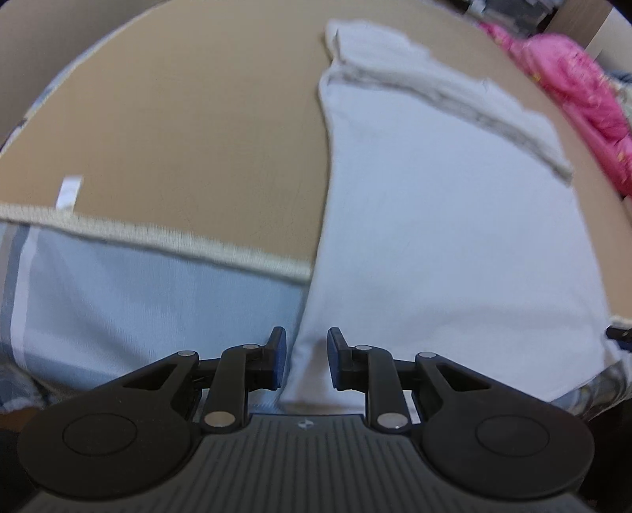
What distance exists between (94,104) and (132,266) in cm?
24.0

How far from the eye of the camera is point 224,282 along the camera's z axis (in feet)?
0.615

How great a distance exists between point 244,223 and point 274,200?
3.2 cm

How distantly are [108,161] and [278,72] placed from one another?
22.9 centimetres

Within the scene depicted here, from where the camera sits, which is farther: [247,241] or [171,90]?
[171,90]

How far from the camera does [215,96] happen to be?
270 mm

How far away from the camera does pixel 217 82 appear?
0.283 m

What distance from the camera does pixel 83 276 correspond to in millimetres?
165

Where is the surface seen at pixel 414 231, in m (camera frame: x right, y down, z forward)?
(0.088, -0.029, 0.235)

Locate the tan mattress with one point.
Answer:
(178, 138)

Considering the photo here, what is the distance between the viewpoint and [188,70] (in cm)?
28.7

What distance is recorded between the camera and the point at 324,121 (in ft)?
0.920

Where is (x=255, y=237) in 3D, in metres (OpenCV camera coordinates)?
(-0.038, -0.020, 0.207)

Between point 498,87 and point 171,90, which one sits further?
point 498,87

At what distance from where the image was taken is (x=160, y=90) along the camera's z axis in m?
0.263

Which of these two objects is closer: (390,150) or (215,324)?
(215,324)

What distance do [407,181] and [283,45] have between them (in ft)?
0.981

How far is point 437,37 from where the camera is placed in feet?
1.935

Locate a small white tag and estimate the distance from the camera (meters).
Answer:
(69,191), 0.189 meters

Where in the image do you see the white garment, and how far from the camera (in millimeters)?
[435, 221], 245 millimeters
